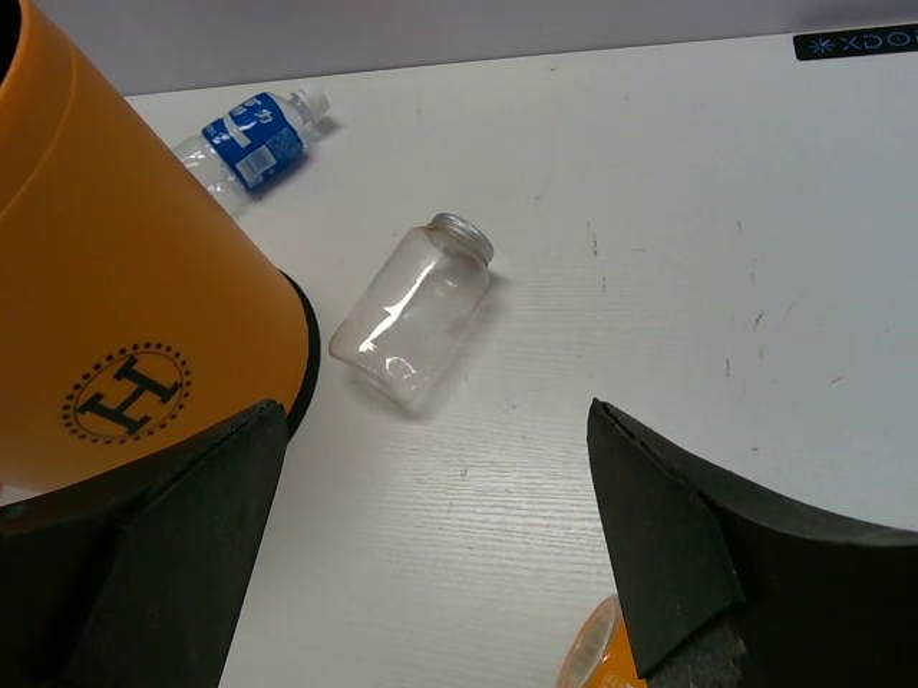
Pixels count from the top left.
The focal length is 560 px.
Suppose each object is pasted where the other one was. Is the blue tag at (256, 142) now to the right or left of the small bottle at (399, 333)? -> right
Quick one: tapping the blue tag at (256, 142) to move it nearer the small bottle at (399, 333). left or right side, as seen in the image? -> left
